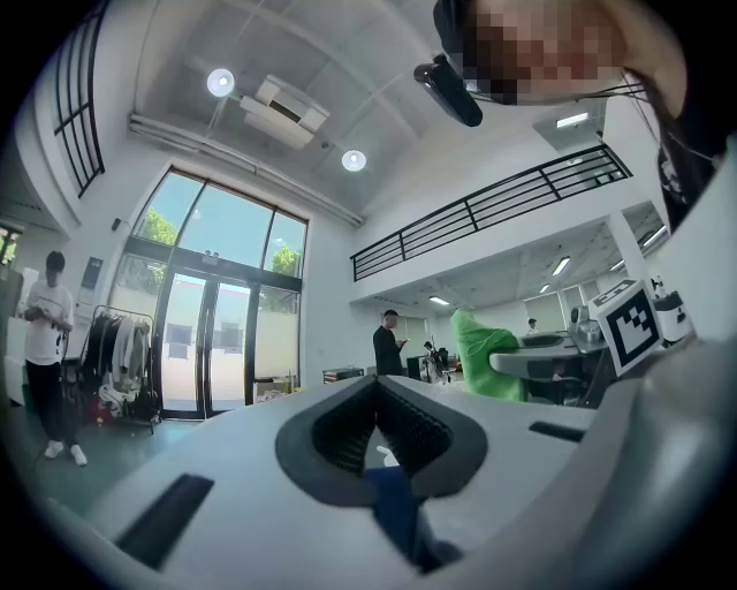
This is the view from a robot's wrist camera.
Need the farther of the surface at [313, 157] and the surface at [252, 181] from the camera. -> the surface at [313, 157]
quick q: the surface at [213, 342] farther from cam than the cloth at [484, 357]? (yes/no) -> yes
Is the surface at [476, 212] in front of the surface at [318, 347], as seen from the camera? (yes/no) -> yes
